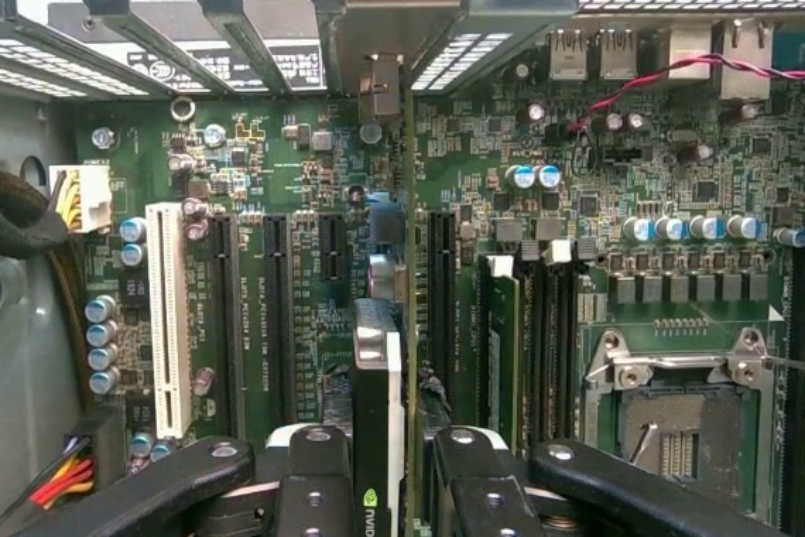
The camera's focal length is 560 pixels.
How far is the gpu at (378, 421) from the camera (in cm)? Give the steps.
Real size: about 1.2 cm
Edge pixels: (354, 422), (405, 421)
Size in pixels = sqrt((405 - 354)^2 + (422 - 421)^2) = 51 px
Depth = focal length * real size / size in pixels = 560 * 1.2 / 51 = 13.2 cm
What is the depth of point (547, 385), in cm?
21.4
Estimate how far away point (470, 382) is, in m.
0.216
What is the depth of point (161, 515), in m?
0.083
